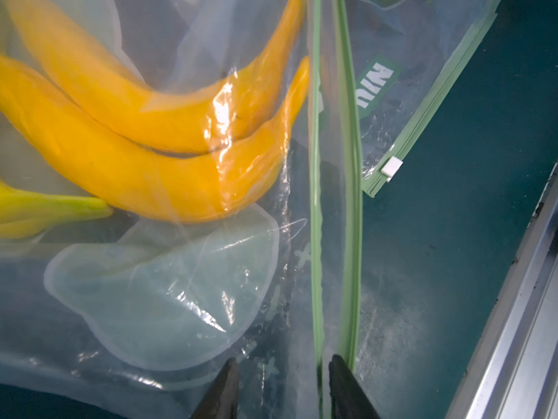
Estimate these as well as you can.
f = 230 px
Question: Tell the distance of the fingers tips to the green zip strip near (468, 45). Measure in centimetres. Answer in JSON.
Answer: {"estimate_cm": 32.3}

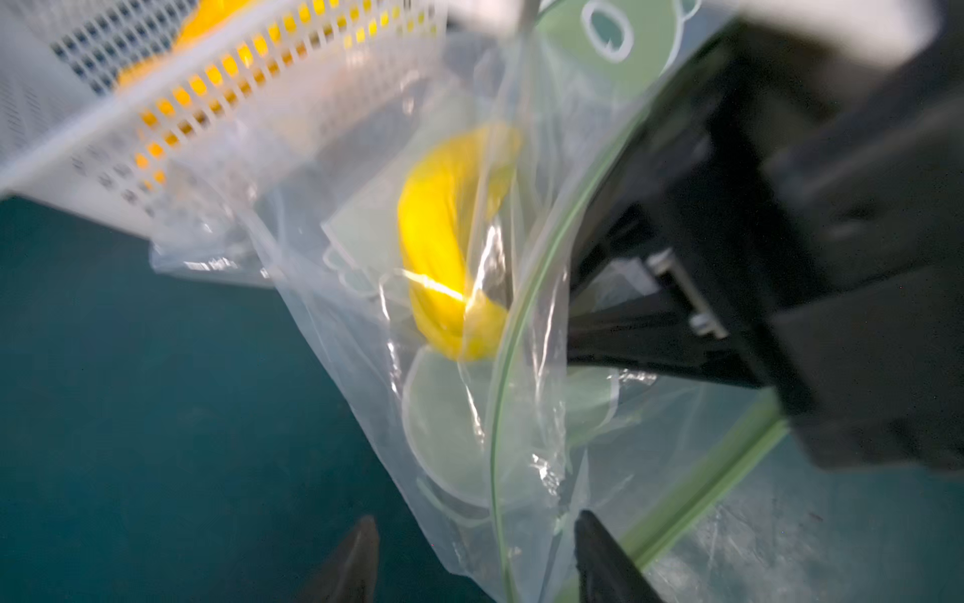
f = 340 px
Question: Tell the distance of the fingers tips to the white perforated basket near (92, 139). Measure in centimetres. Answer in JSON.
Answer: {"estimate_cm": 24.8}

